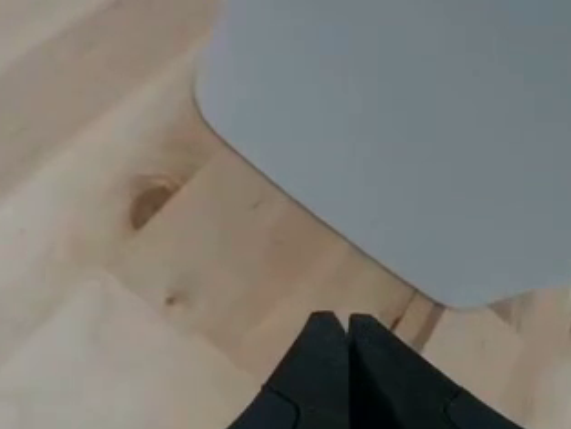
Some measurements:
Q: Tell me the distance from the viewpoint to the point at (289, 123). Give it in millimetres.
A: Roughly 237 mm.
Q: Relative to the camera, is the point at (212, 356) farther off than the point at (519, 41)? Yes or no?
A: yes
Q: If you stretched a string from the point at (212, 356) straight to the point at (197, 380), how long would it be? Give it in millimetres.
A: About 11 mm apart.
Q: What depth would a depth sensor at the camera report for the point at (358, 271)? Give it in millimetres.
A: 276 mm from the camera.
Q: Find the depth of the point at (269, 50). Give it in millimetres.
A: Looks like 212 mm.
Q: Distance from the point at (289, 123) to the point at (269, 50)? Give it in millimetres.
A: That's roughly 34 mm.
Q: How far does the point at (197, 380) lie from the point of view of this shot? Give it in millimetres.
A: Around 227 mm.
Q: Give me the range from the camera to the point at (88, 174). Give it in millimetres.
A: 244 mm, roughly.
